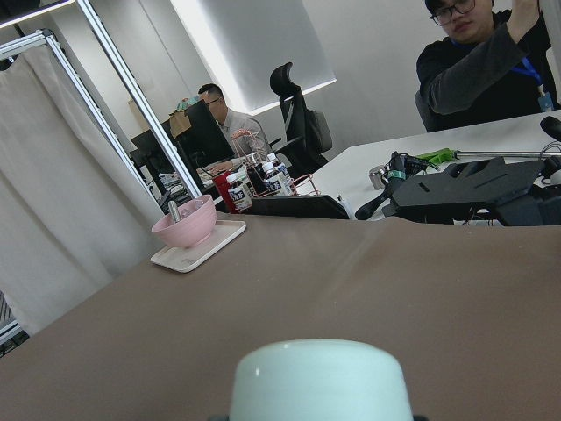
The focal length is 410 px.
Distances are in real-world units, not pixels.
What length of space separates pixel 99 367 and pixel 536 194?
813 mm

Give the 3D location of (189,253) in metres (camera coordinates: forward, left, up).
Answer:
(1.134, 0.257, -0.123)

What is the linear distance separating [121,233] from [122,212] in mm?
96

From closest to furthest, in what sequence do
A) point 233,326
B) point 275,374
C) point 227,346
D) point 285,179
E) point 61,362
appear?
point 275,374
point 227,346
point 233,326
point 61,362
point 285,179

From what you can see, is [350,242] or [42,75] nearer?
[350,242]

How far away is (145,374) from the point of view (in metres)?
0.674

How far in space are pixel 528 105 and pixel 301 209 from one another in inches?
33.97

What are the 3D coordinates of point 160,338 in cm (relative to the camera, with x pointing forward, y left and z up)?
(76.5, 22.8, -24.3)

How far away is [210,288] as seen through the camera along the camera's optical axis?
0.855 meters

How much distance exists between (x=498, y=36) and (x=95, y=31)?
1.127m

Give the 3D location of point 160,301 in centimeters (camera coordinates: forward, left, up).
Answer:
(92.6, 27.6, -21.0)

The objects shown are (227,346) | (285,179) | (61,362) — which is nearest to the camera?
(227,346)

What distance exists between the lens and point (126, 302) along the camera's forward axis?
1028 millimetres

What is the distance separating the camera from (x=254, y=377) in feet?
0.387

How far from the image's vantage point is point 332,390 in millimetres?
110

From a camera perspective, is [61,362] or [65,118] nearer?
[61,362]

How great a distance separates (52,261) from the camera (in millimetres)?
1679

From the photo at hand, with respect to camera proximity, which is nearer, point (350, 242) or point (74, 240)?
point (350, 242)

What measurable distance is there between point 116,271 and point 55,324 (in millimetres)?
679

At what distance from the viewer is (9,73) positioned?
1632mm

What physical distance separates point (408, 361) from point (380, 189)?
0.784 m

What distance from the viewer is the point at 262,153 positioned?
4.086 feet

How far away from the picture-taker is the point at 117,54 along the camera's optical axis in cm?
125.1
